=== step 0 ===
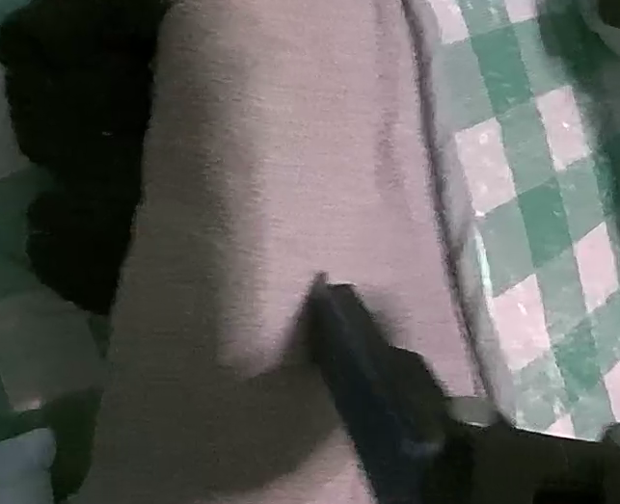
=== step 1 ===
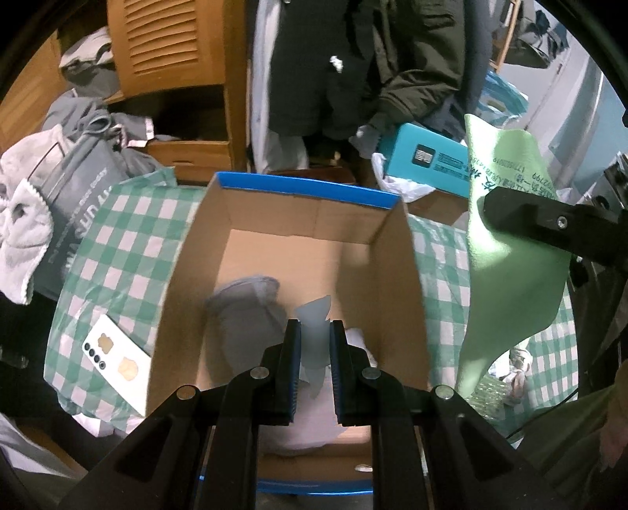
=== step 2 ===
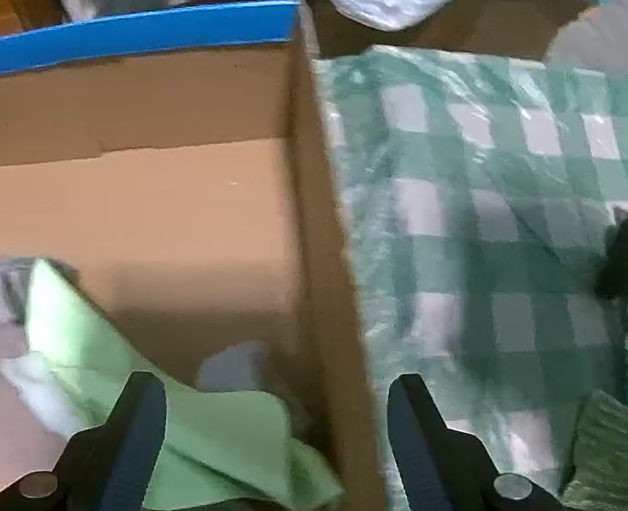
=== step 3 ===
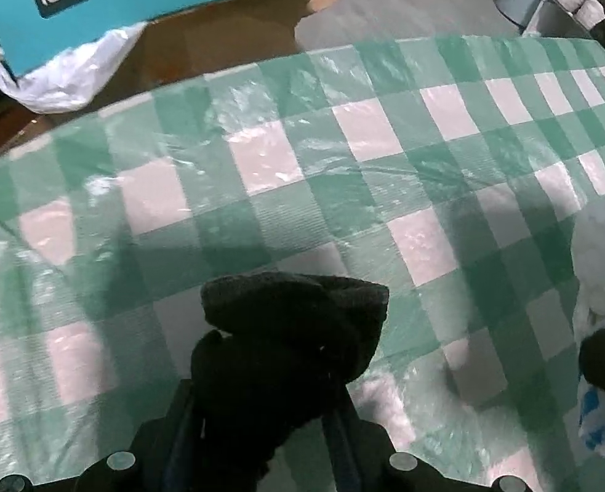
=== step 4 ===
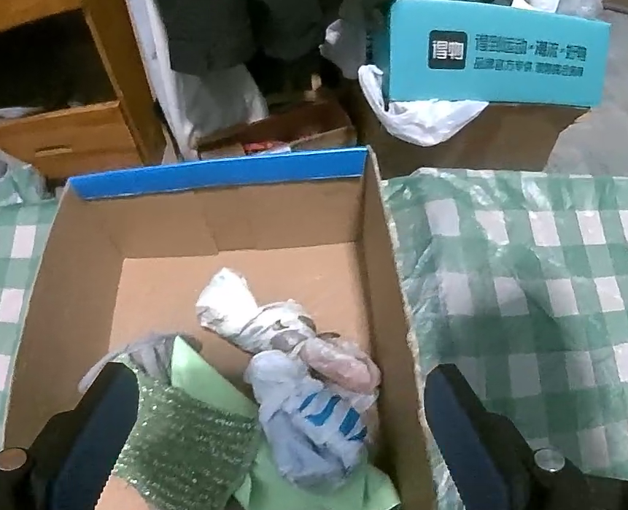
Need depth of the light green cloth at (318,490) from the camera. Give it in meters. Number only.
0.222
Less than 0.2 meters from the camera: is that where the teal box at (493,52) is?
Nope
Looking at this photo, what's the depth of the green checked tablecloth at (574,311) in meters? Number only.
0.345
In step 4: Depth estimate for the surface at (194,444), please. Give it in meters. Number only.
0.241
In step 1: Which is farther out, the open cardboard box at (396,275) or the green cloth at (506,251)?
open cardboard box
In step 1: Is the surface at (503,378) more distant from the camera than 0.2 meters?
Yep
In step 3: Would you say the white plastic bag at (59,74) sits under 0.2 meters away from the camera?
Nope
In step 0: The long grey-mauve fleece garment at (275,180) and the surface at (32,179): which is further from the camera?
surface at (32,179)
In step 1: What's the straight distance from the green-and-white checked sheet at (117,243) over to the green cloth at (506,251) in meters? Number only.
0.472
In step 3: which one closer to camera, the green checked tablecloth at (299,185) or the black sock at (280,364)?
black sock
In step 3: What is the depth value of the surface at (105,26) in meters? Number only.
0.279
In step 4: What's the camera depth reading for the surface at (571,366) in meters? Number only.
0.320
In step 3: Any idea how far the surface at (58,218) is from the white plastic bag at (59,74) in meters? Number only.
0.220
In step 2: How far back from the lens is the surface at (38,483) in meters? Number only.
0.071
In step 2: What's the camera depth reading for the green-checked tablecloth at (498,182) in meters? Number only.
0.325
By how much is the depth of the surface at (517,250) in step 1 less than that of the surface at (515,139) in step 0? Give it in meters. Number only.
0.166
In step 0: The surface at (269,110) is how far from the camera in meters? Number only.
0.114
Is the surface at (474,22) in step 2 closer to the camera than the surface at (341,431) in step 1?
Nope
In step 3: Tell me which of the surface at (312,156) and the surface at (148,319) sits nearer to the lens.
surface at (148,319)
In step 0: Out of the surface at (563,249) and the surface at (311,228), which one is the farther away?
surface at (563,249)
